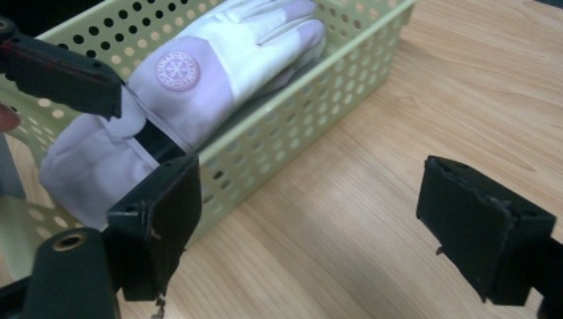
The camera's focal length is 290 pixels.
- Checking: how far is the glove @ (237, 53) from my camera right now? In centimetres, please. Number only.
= 20.8
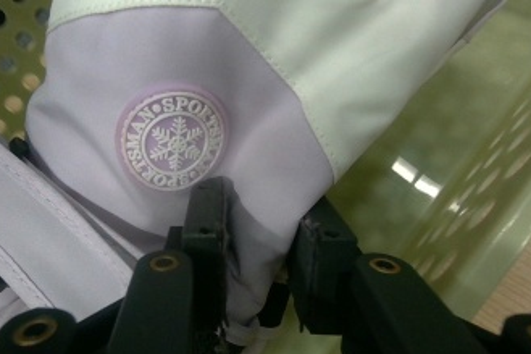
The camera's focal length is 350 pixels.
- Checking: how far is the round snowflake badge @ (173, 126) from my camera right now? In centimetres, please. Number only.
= 8.9
